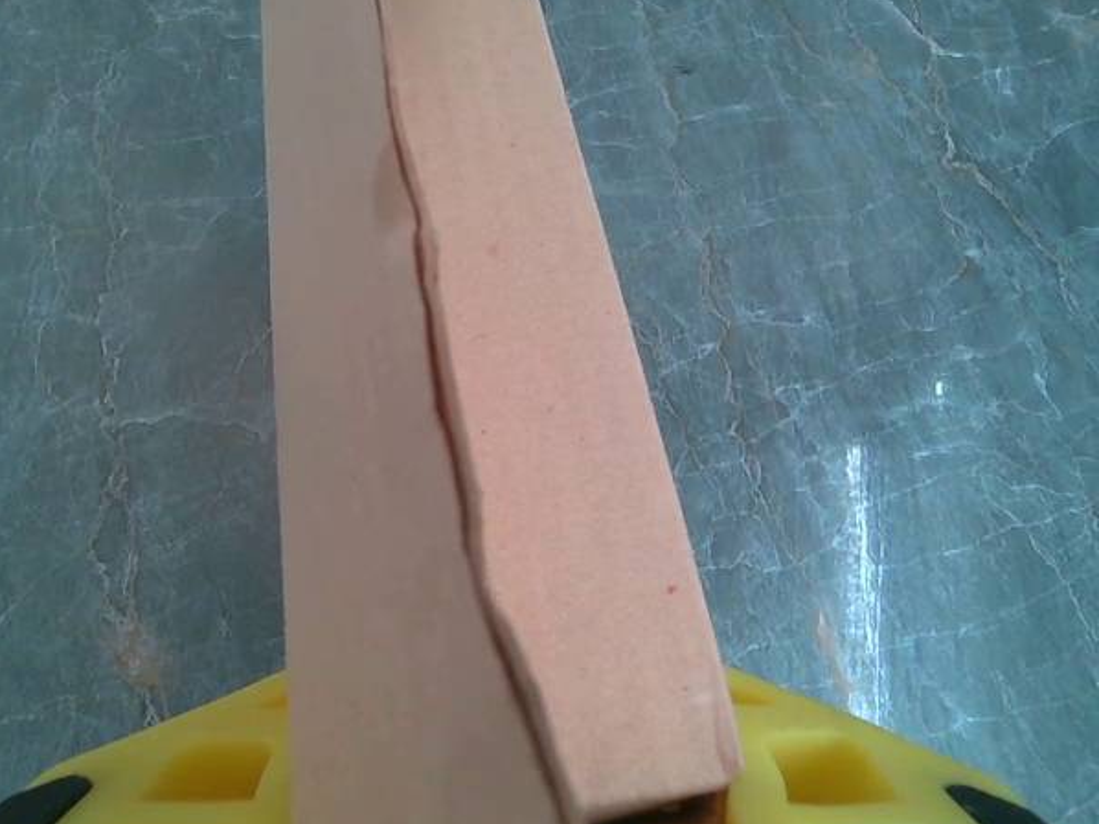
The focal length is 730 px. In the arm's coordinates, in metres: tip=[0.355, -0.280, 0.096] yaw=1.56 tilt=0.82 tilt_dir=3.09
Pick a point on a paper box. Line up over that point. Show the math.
Paper box: pixel (476, 453)
Where the gripper would land: (511, 701)
Offset right in the picture ≈ -0.004 m
Offset up in the picture ≈ 0.020 m
Picture right, in the arm's axes = (cos(yaw), sin(yaw)) = (cos(1.56), sin(1.56)) = (0.011, 1.000)
Picture up, in the arm's axes = (-sin(yaw), cos(yaw)) = (-1.000, 0.011)
Move = offset right · picture right + offset up · picture up = -0.004 · (0.011, 1.000) + 0.020 · (-1.000, 0.011) = (-0.020, -0.004) m
New position = tip + move = (0.355, -0.280) + (-0.020, -0.004) = (0.335, -0.284) m
Distance to move = √((-0.020)² + (-0.004)²) = 0.02040 m
Already lined up (within 0.02 m)? 0.02040 ≥ 0.02, so no
